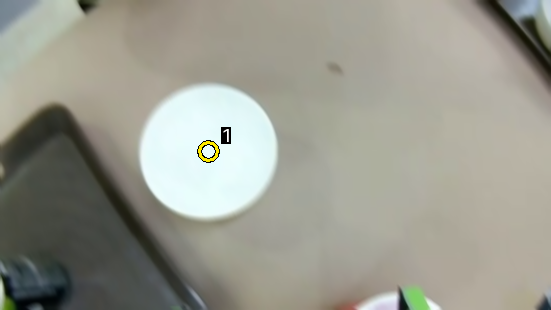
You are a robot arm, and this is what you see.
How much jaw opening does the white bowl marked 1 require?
approximately 11.2 cm
